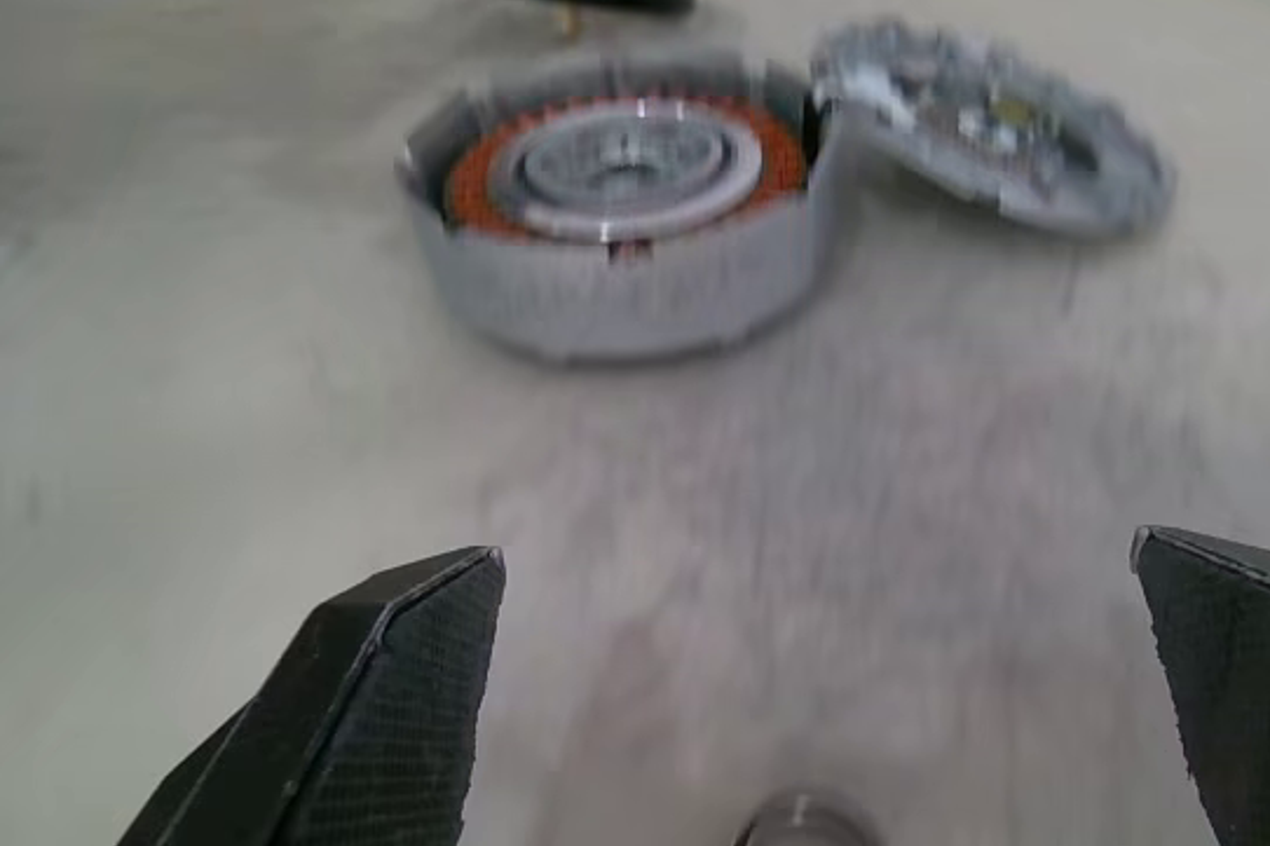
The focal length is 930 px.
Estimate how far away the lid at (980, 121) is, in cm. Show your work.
Physical span ≈ 9.1 cm
Opposite edges: (825, 38), (1160, 217)
Apparent span = √((1160 − 825)² + (217 − 38)²) = 380 px
Distance = focal length × physical span / apparent span = 930 × 9.1 / 380 = 22.3 cm
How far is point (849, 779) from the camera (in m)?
0.132
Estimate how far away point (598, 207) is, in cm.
19.2
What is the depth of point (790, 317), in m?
0.203
